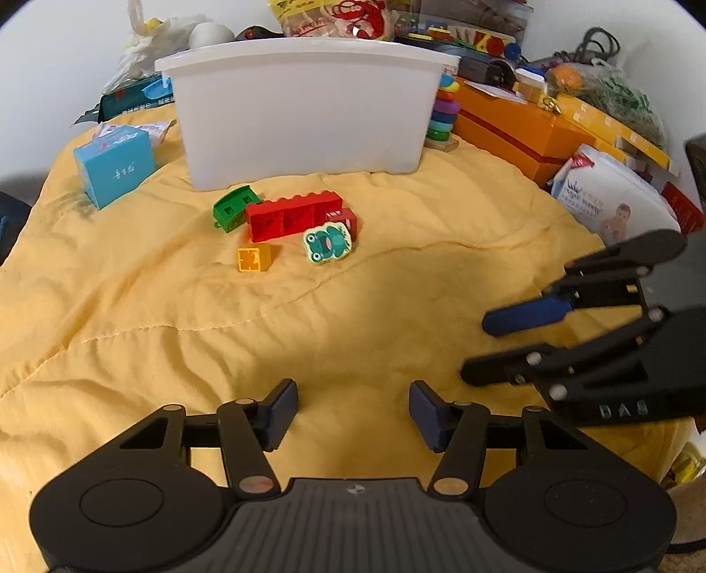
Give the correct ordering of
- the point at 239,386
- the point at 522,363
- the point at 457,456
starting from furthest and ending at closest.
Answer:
the point at 239,386 > the point at 522,363 > the point at 457,456

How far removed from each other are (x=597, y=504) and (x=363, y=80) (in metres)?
0.317

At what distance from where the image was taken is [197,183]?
27.7cm

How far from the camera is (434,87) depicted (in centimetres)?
25.8

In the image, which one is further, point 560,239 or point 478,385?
point 560,239

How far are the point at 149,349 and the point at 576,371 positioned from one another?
21.7cm

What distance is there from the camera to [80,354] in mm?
154

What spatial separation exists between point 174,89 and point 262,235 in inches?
6.24

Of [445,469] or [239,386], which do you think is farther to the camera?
[239,386]

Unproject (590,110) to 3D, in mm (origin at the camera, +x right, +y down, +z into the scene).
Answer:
(371, -316, 336)

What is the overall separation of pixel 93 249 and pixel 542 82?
654 mm

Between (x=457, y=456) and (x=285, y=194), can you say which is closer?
(x=457, y=456)

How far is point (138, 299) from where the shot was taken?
0.187m

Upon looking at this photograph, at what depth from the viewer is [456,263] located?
0.774ft

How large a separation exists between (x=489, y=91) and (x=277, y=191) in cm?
35.2

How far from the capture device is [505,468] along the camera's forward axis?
0.138 metres

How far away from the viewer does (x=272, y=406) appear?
0.350ft

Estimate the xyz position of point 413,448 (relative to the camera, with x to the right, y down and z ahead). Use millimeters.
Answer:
(29, 65, 147)

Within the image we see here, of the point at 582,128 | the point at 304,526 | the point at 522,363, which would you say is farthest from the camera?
the point at 582,128

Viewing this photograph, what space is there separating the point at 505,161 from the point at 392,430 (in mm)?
384

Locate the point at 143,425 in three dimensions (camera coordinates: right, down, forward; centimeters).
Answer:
(-5.9, 3.2, 7.6)

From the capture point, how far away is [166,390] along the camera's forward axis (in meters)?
0.148

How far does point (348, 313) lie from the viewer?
0.660 ft
